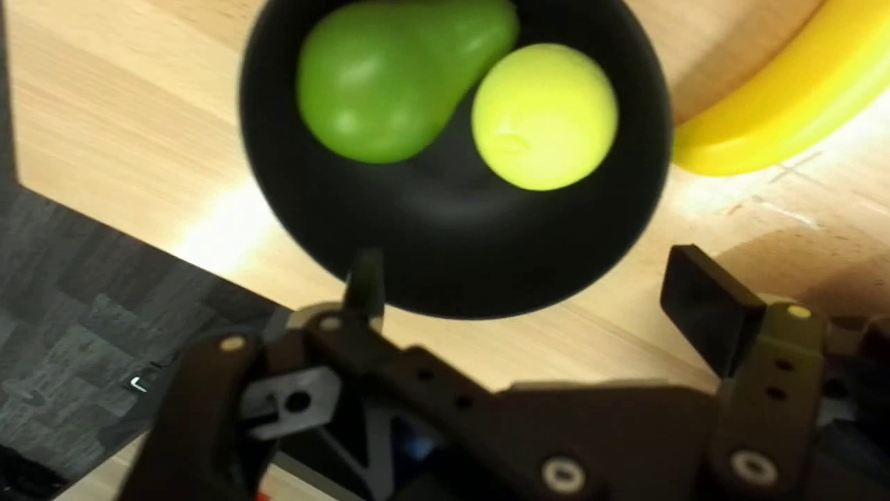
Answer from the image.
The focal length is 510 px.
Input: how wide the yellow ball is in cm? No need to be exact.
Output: 6 cm.
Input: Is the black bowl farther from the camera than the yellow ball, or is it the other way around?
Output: The black bowl.
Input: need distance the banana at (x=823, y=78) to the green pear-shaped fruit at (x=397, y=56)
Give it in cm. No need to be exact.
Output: 16 cm.
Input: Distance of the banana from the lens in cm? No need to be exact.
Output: 19 cm.
